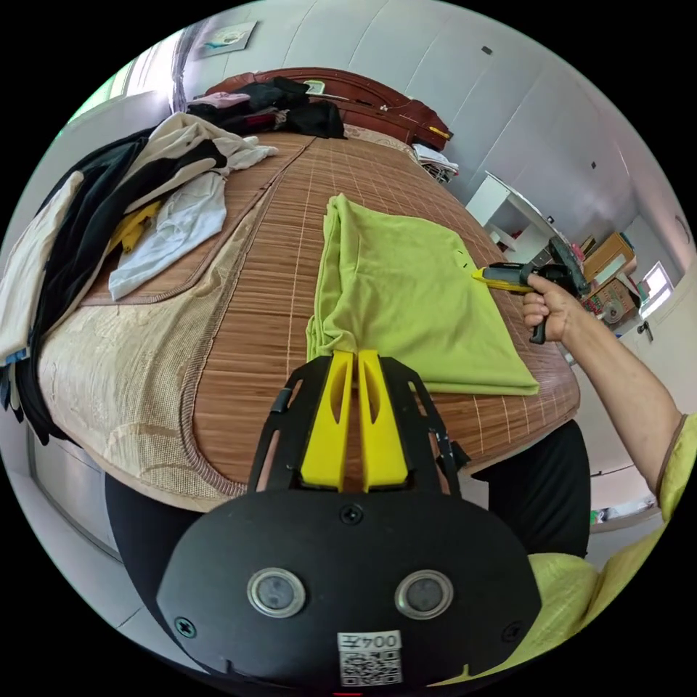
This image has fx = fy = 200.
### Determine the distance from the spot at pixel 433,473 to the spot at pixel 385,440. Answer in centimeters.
2.1 cm

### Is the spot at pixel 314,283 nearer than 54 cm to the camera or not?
yes

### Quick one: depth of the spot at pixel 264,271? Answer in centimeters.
24.1 cm

